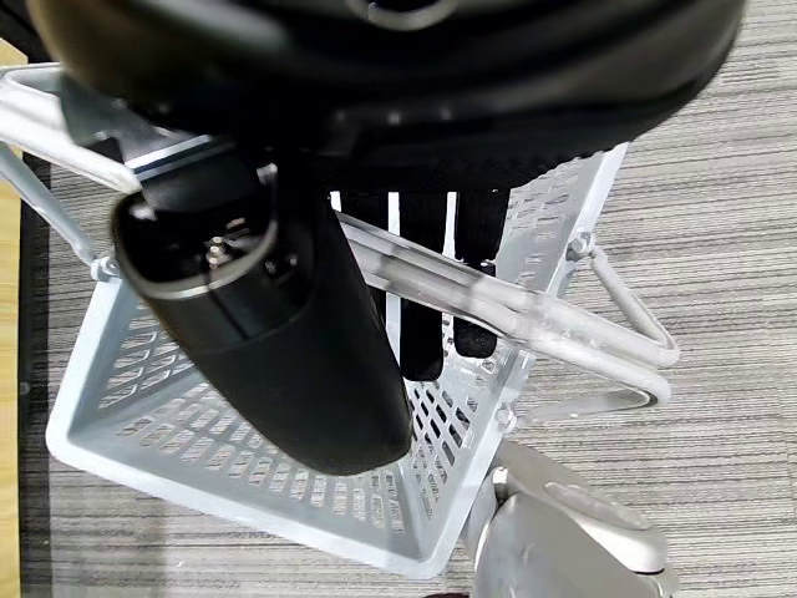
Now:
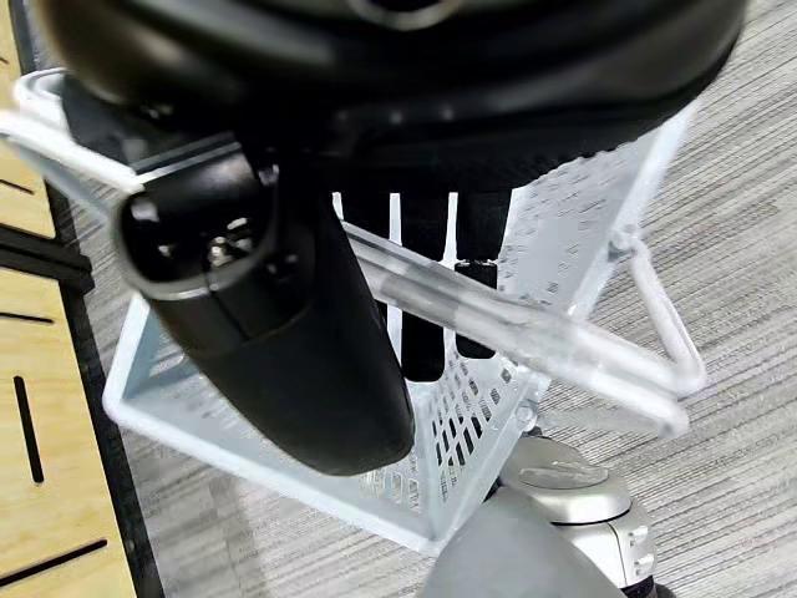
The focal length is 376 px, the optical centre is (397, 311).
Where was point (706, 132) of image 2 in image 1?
[789, 216]
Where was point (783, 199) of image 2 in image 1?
out of view
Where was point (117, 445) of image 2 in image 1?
[43, 275]
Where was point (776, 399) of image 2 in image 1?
[727, 492]
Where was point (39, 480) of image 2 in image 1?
out of view
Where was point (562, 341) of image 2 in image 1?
moved
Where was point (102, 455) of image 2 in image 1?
[22, 280]
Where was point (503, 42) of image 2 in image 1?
on the gripper
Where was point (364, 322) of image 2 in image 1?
on the gripper
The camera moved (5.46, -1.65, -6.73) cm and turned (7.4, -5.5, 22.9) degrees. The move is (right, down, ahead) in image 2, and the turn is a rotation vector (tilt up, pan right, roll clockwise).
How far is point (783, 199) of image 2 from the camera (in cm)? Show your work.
In image 1: out of view, so can't triangulate
Depth by eye: about 54.1 cm
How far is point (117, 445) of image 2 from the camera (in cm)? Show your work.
In image 1: (43, 275)
Lens distortion: small
With the camera's turn undone = (43, 275) rotated by (-7.4, 5.5, -22.9) degrees = (121, 449)
Shift in x = 121 - 117 = 4 px, too small to triangulate
Depth by eye: about 77.4 cm
